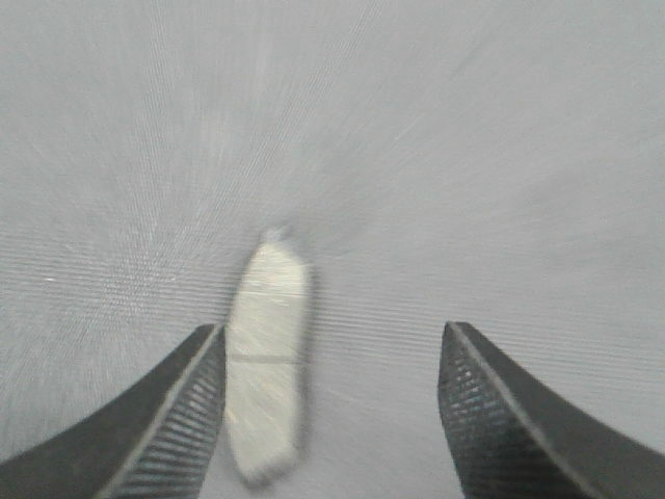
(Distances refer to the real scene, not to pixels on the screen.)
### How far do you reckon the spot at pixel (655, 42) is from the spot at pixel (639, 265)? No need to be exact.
14 cm

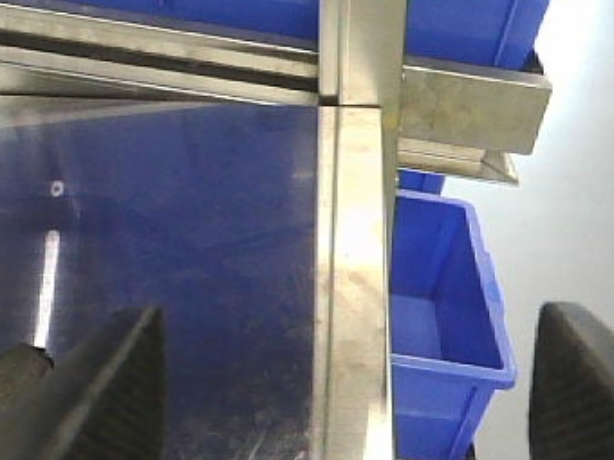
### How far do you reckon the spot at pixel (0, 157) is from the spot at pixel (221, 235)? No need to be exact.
18 cm

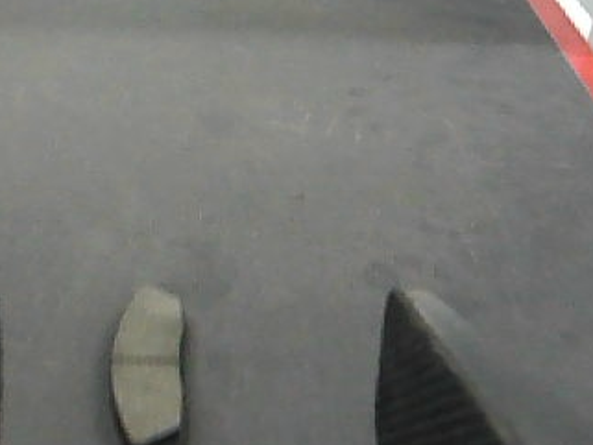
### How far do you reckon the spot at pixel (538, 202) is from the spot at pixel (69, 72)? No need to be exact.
35 cm

